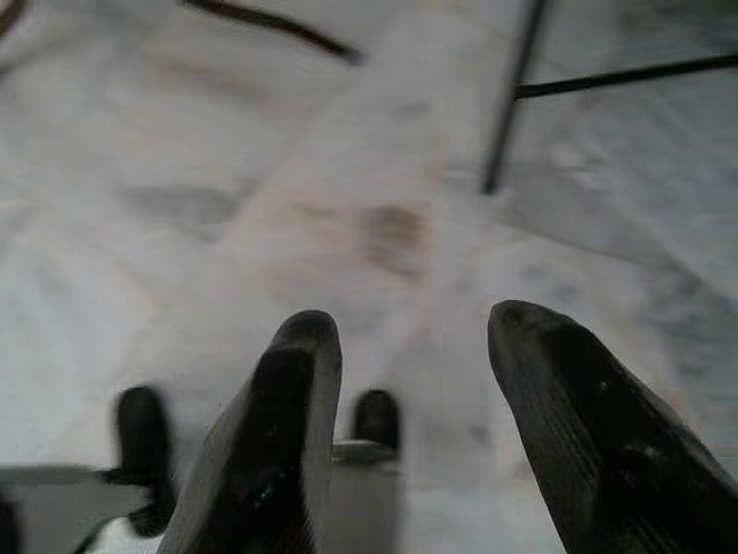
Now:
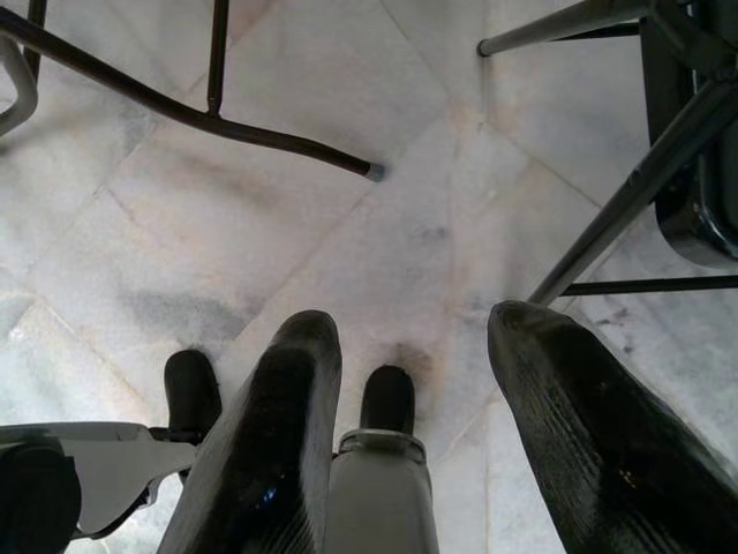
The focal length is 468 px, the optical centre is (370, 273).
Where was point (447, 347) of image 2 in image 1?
[432, 207]
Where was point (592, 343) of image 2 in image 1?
on the gripper
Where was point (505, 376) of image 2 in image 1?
on the gripper
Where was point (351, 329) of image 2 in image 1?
[340, 200]
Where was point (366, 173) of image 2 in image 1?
[342, 56]
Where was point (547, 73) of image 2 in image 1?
out of view
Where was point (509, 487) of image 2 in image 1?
hidden
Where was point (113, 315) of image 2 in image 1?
[114, 211]
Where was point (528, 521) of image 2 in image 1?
hidden
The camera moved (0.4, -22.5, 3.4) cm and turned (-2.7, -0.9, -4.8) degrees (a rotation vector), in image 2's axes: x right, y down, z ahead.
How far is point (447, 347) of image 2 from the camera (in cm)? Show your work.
Match in image 1: (432, 207)
Lens distortion: small
Corrected for the turn = (432, 207) rotated by (2.7, 0.9, 4.8) degrees = (446, 190)
Parallax in y = 190 - 347 = -157 px
Pixels from centre = 190 - 273 = -83 px
Depth = (focal length * move down - pixels from centre * move ahead) / parallax = (468 * (-22.5) - (-83) * 3.4) / (-157) = (-10530 - (-282.2)) / (-157) = -10247.8 / (-157) = 65.3 cm
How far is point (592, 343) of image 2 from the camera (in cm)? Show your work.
Match in image 1: it moves with the camera, so can't triangulate
Depth ~ 7.3 cm
